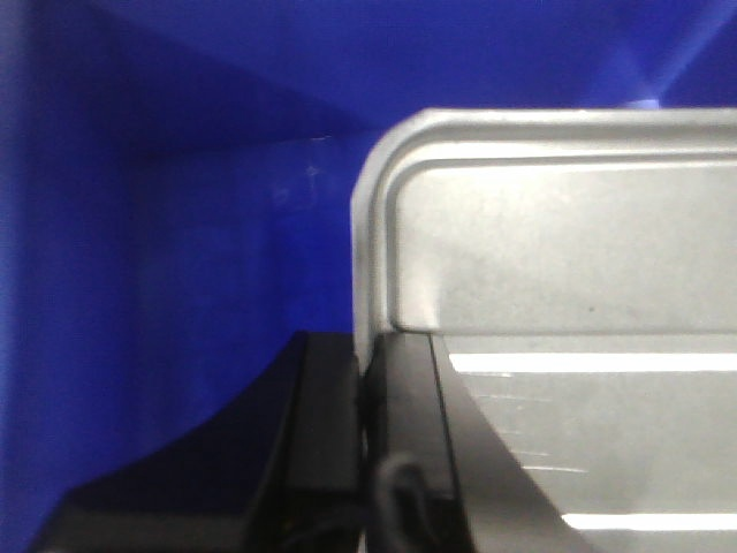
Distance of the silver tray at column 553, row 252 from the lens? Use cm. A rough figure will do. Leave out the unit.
13
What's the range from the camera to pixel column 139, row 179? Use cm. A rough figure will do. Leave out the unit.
38
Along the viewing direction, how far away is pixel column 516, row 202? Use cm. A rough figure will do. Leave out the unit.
13
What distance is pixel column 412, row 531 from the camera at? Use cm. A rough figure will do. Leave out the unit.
7
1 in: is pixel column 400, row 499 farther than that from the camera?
Yep.
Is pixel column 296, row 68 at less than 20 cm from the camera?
Nope.
